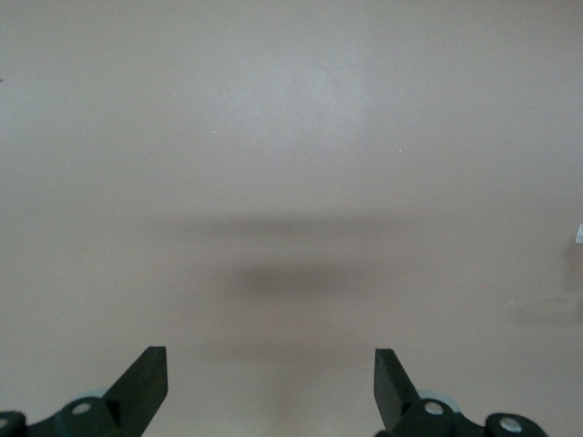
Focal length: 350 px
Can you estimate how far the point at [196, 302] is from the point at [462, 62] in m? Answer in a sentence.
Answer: A straight line from the point at [462, 62] to the point at [196, 302] would be 0.534 meters long.
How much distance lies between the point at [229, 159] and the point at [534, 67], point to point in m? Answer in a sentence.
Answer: Between the point at [229, 159] and the point at [534, 67], the distance is 0.450 meters.
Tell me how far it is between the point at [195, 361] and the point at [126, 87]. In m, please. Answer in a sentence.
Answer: The point at [126, 87] lies at a distance from the point at [195, 361] of about 0.443 meters.
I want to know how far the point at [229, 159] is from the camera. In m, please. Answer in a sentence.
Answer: The z-distance from the camera to the point at [229, 159] is 0.521 meters.
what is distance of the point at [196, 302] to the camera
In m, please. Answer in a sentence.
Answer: The depth of the point at [196, 302] is 0.570 meters.
